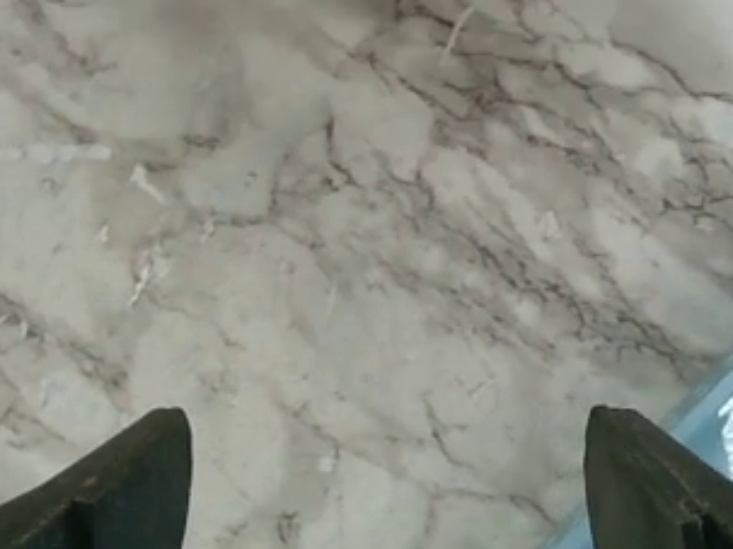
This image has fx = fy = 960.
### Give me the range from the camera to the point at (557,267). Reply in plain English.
The point at (557,267) sits about 0.347 meters away.

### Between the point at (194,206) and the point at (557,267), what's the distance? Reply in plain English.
It comes to 0.141 meters.

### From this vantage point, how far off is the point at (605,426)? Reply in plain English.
The camera is 0.131 meters from the point at (605,426).

